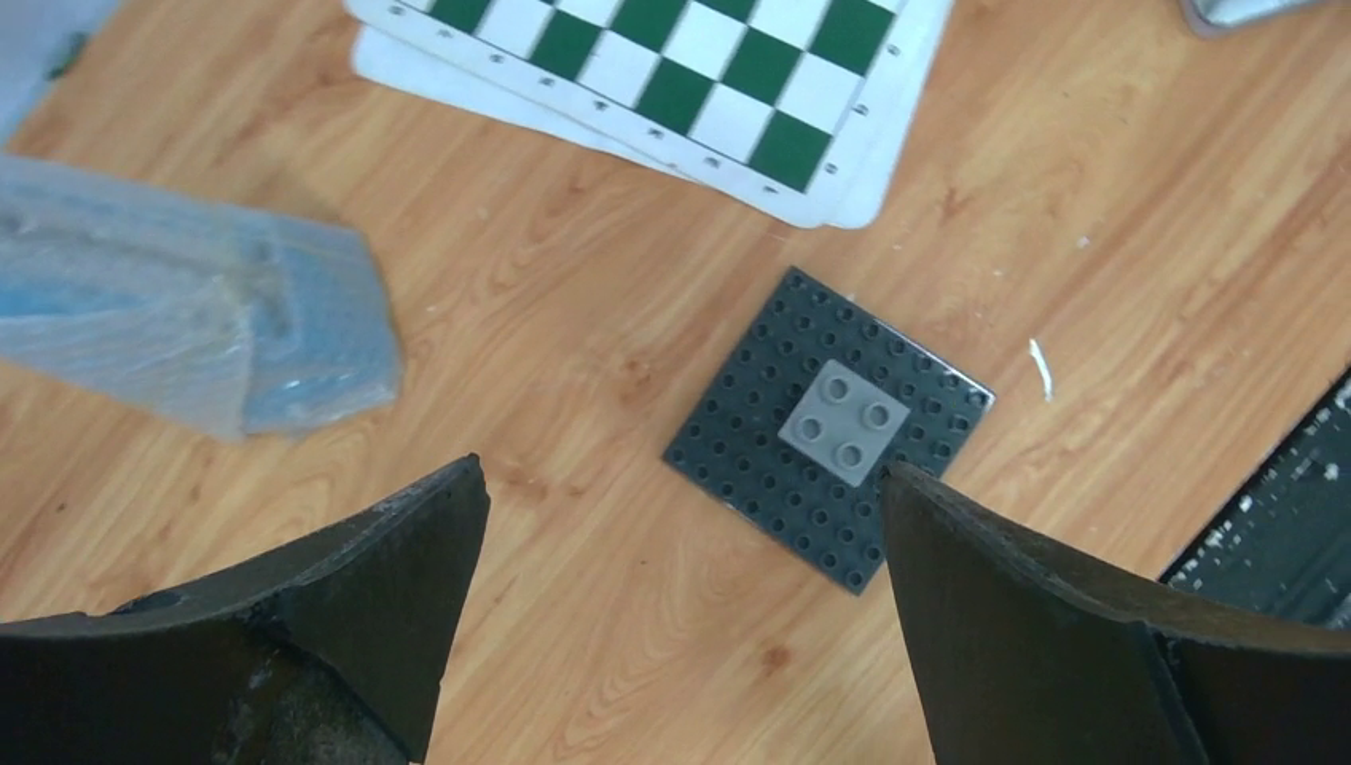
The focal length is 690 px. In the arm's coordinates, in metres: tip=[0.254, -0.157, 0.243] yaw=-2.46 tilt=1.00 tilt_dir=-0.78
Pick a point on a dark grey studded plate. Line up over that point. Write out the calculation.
Dark grey studded plate: pixel (728, 453)
Spot straight below the gripper: (750, 465)
Offset right in the picture ≈ -0.012 m
Offset up in the picture ≈ 0.006 m
Picture right, in the arm's axes = (cos(yaw), sin(yaw)) = (cos(-2.46), sin(-2.46)) = (-0.777, -0.630)
Picture up, in the arm's axes = (-sin(yaw), cos(yaw)) = (0.630, -0.777)
Move = offset right × picture right + offset up × picture up = -0.012 × (-0.777, -0.630) + 0.006 × (0.630, -0.777) = (0.013, 0.003) m
New position = tip + move = (0.254, -0.157) + (0.013, 0.003) = (0.267, -0.154) m
Distance to move = √(0.013² + 0.003²) = 0.013 m
Already lined up (within 0.02 m)? 0.013 < 0.02, so yes
